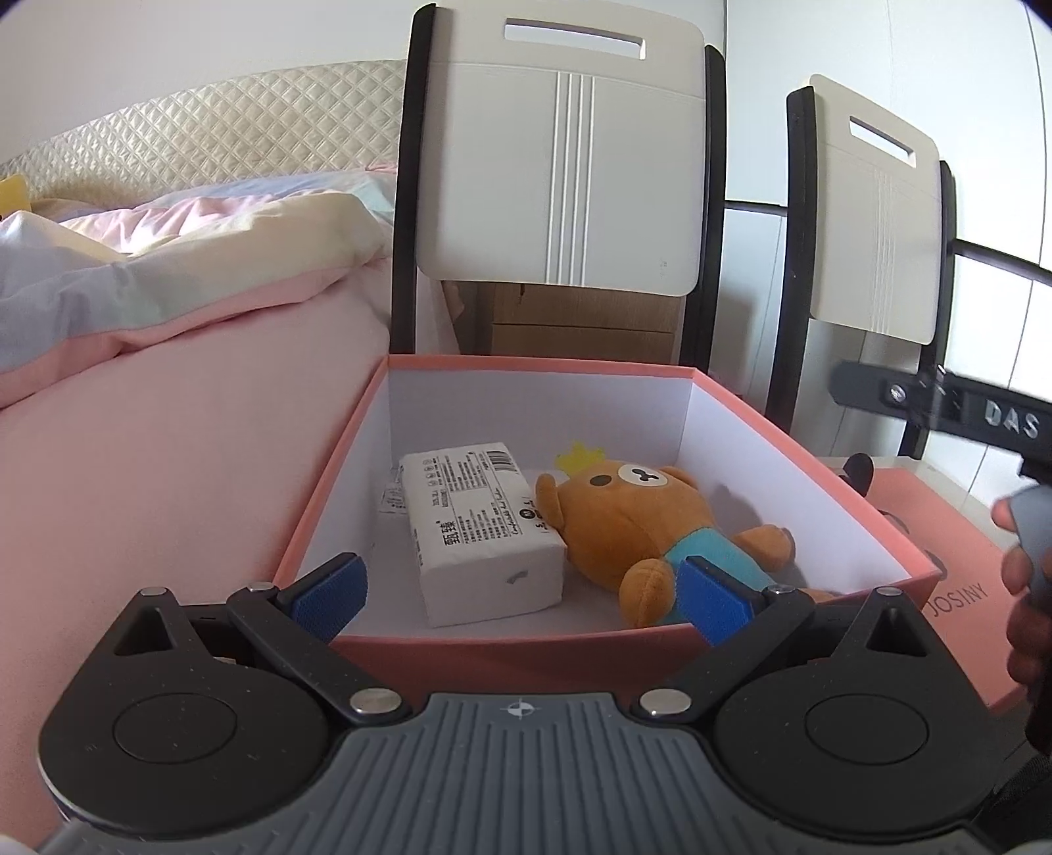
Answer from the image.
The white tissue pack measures 76mm across.
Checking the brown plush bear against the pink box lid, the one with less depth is the brown plush bear.
